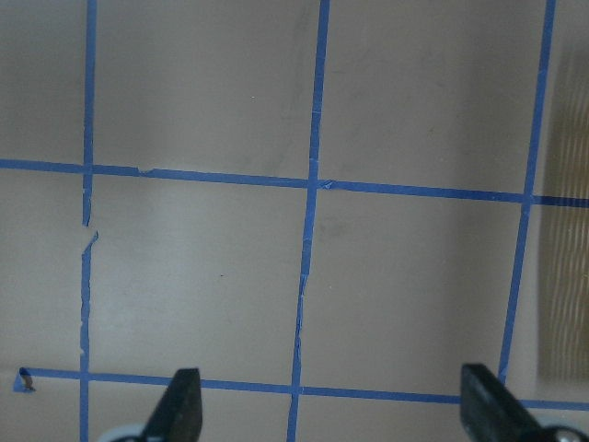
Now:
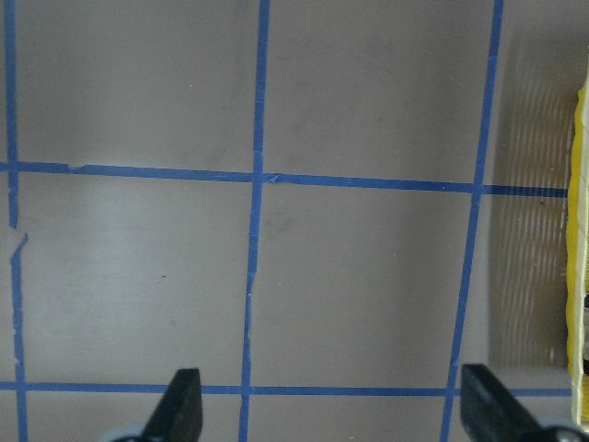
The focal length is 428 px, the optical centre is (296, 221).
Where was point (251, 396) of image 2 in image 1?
[301, 396]
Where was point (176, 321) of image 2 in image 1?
[230, 319]
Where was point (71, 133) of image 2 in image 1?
[143, 139]
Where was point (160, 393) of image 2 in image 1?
[213, 389]
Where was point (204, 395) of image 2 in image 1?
[256, 393]
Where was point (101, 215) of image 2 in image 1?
[166, 216]
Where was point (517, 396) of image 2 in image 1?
[564, 408]
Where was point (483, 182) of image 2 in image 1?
[533, 193]
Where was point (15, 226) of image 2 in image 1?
[87, 225]
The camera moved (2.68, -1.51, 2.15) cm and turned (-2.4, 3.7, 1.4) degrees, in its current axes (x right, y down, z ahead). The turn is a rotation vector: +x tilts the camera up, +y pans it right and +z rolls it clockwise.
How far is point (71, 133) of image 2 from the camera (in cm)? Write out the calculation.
Same point in image 1: (143, 139)
Lens distortion: small
Corrected for the turn = (143, 139) rotated by (2.4, -3.7, -1.4) degrees = (107, 122)
Disparity in x = 107 − 71 = 36 px
Pixels from centre = 107 − 296 = -189 px
Depth = (focal length × move right − pixels from centre × move ahead) / disparity = (428 × 2.68 − (-189) × 2.15) / 36 = (1147.04 − (-406.35)) / 36 = 1553.39 / 36 = 43.1 cm
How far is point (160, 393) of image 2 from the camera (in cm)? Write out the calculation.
Same point in image 1: (213, 389)
Lens distortion: small
Corrected for the turn = (213, 389) rotated by (2.4, -3.7, -1.4) degrees = (189, 373)
Disparity in x = 189 − 160 = 29 px
Pixels from centre = 189 − 296 = -107 px
Depth = (focal length × move right − pixels from centre × move ahead) / disparity = (428 × 2.68 − (-107) × 2.15) / 29 = (1147.04 − (-230.05)) / 29 = 1377.09 / 29 = 47.5 cm
